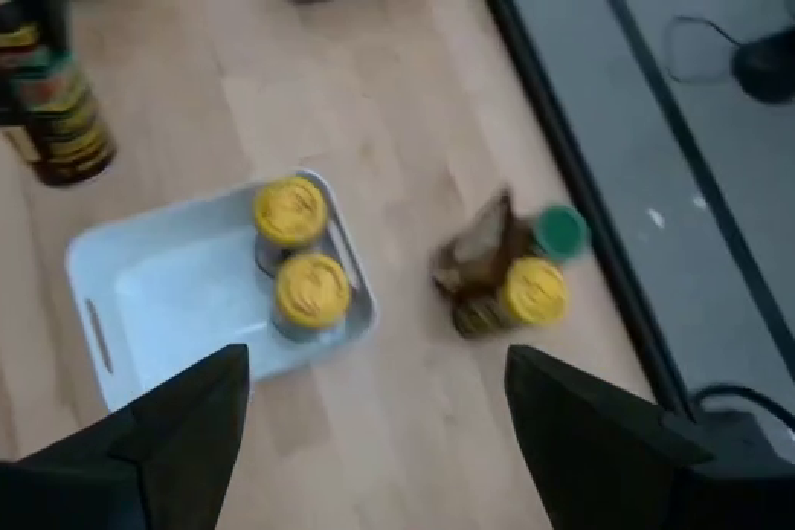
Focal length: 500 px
Input: If a cursor that belongs on the lid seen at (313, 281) sat on the jar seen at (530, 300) instead, which way would it be off, right or left?
Output: Right
Input: The arm must reach the jar, starting from the lid; which direction across the image is that, right or left?
Output: Right
